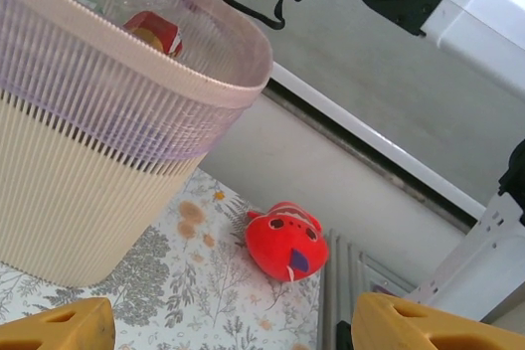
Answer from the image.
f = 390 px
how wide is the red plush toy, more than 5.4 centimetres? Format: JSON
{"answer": true}
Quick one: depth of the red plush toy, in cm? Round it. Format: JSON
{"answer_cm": 56}
